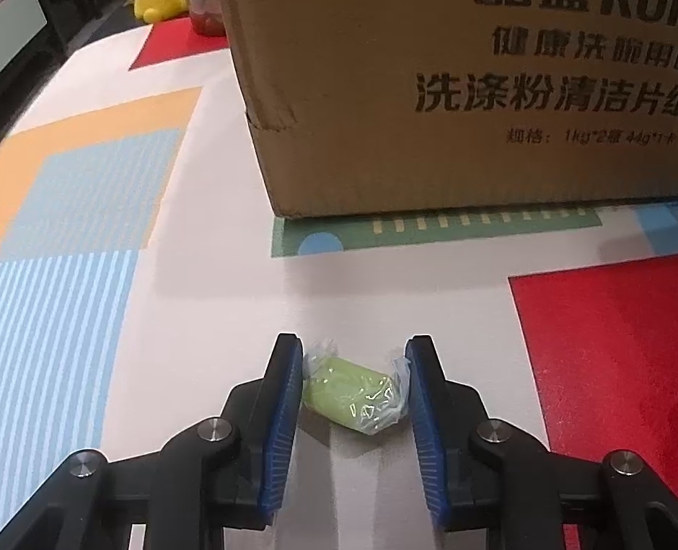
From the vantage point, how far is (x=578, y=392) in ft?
0.41

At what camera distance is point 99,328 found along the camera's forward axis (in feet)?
0.52

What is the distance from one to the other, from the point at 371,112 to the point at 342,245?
0.06 metres

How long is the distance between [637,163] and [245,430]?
162mm

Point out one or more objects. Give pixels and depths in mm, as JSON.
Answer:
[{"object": "tall brown cardboard box", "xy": [503, 20], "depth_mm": 99}]

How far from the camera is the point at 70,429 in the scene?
13.5 centimetres

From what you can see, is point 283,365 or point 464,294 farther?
point 464,294

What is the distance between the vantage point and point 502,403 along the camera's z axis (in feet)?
0.42

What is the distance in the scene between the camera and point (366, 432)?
0.12 m

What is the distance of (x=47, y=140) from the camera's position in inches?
9.67

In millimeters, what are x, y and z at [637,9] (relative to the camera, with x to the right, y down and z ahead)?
(86, -75, 89)

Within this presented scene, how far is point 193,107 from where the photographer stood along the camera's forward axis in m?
0.24

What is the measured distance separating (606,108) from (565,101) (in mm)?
17

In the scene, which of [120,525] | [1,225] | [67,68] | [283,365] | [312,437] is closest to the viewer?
[120,525]

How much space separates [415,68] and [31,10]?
168.0cm

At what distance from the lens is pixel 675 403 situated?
0.12 metres

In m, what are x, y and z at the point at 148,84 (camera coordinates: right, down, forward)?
(-0.133, -0.128, 0.264)

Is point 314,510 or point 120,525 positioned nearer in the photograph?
point 120,525
